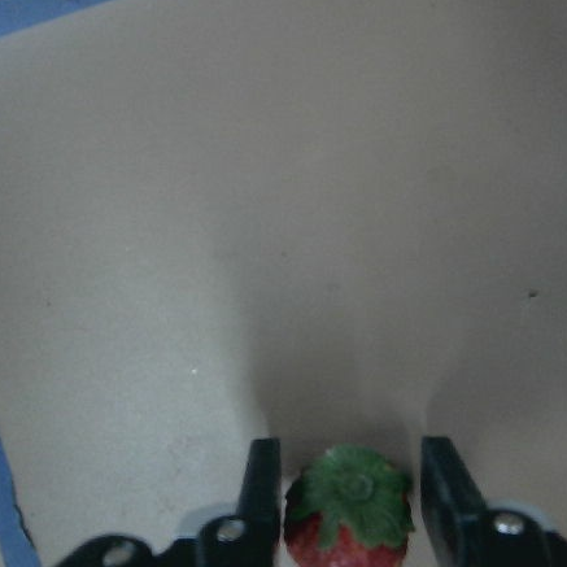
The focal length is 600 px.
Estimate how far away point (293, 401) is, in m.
0.161
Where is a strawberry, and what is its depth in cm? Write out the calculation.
Position in the image: (347, 505)
Edges: (287, 506), (408, 506)
Span in pixels = 408 - 287 = 121 px
Real span ≈ 2.9 cm
Distance from the camera = focal length × real span / span in pixels = 600 × 2.9 / 121 = 14.4 cm
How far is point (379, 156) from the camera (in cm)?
15.6
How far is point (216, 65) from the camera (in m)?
0.156
